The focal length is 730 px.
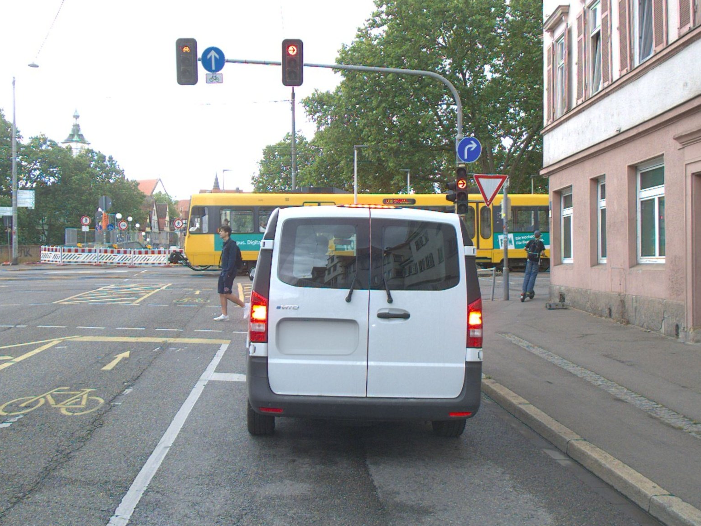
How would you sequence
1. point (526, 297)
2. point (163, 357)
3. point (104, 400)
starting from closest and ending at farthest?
point (104, 400) → point (163, 357) → point (526, 297)

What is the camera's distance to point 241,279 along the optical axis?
580 inches

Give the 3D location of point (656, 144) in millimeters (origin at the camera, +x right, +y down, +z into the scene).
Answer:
(5364, -1978, 13004)

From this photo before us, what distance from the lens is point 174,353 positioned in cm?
1063

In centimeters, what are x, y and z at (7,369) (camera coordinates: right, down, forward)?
(-427, 126, 900)

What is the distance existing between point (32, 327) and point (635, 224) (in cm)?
1135

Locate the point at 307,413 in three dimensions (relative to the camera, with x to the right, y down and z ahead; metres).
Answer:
(-0.31, 1.04, 5.31)

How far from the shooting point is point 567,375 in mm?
9002

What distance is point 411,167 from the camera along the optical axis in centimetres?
4334

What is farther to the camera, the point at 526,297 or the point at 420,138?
the point at 420,138

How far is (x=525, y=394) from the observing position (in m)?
7.68

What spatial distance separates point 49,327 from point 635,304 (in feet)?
35.6

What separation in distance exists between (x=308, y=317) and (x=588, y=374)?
16.8ft

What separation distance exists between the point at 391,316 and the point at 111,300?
14915 millimetres

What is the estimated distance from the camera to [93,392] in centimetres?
774

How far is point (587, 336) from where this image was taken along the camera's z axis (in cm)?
1265

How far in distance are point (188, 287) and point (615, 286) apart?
14513 millimetres

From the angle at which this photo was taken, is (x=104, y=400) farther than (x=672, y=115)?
No

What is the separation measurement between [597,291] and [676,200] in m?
4.05

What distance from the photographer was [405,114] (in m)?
46.0

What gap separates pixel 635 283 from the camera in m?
14.1

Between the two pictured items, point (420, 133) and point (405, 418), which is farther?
point (420, 133)

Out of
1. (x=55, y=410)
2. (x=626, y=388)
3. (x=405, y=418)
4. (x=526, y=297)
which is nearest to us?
(x=405, y=418)
